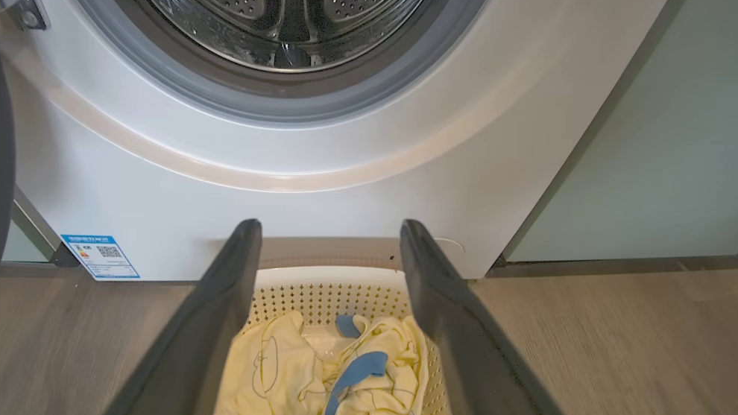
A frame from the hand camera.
Query: how far away is the point at [108, 118] from the camera in this shot
(A) 290 centimeters
(B) 139 centimeters
(C) 67 centimeters
(D) 32 centimeters
Result: D
Query: Say the depth of the point at [420, 202].
(A) 5 centimeters
(B) 44 centimeters
(C) 21 centimeters
(D) 10 centimeters
Result: B
Query: i need the depth for the point at [46, 177]
(A) 22 centimeters
(B) 35 centimeters
Result: B
